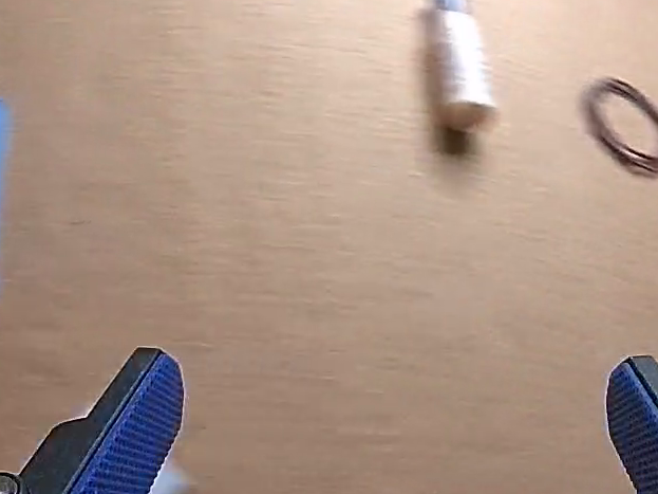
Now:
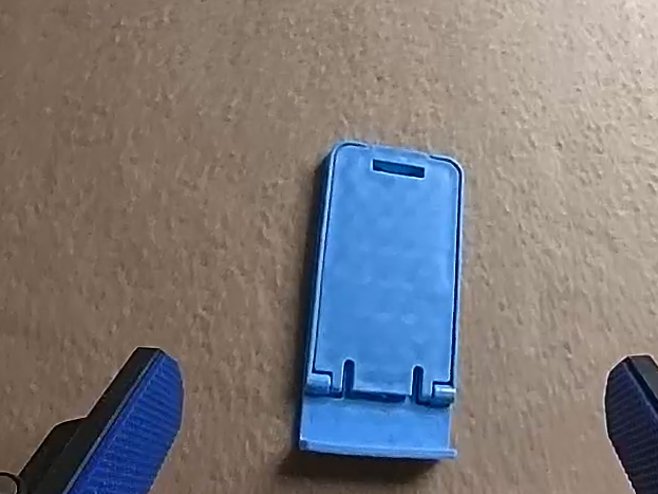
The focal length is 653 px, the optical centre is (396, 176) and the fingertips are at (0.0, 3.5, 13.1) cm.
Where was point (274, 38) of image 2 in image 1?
out of view
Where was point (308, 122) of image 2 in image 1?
out of view
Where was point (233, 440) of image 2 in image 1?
out of view
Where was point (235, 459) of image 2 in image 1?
out of view
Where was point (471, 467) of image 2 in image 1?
[7, 314]
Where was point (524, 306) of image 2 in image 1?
[50, 197]
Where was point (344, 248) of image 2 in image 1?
out of view
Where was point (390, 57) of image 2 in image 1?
out of view
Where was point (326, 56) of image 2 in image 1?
out of view
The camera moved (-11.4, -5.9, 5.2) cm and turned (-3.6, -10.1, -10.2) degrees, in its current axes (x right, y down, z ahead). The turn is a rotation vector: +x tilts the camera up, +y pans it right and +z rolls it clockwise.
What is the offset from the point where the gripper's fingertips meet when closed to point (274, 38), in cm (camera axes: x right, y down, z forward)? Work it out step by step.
Match in image 1: out of view, so can't triangulate
Estimated depth ~ 17.8 cm
Right of the camera ~ -3.4 cm
Down from the camera ~ -3.9 cm
Offset = (right, down, depth) - fingertips = (-3.4, -3.9, 17.8) - (0.0, 3.5, 13.1) = (-3.4, -7.4, 4.7) cm
Between the fingers? no
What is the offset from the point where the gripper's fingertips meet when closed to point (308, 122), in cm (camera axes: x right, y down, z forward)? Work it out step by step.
Match in image 1: out of view, so can't triangulate
Estimated depth ~ 17.1 cm
Right of the camera = (x - centre x) * depth / focal length = (308 - 396) * 17.1 / 653 = -2.3 cm
Down from the camera = (y - centre y) * depth / focal length = (122 - 176) * 17.1 / 653 = -1.4 cm
Offset = (right, down, depth) - fingertips = (-2.3, -1.4, 17.1) - (0.0, 3.5, 13.1) = (-2.3, -4.9, 4.0) cm
Between the fingers? no
